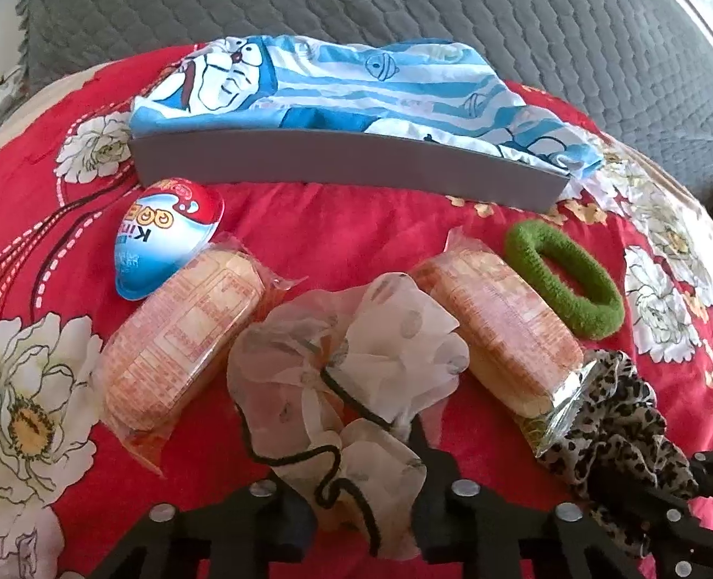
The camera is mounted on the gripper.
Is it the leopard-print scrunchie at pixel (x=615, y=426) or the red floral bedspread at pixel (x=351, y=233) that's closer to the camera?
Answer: The leopard-print scrunchie.
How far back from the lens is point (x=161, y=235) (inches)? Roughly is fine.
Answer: 5 inches.
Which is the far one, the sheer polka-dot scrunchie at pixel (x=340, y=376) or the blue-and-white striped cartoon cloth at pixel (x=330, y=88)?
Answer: The blue-and-white striped cartoon cloth.
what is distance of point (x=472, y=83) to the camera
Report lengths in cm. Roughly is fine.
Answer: 28 centimetres.
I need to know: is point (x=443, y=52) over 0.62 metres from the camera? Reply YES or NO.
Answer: NO.
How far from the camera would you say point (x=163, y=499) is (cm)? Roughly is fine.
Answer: 9 centimetres.
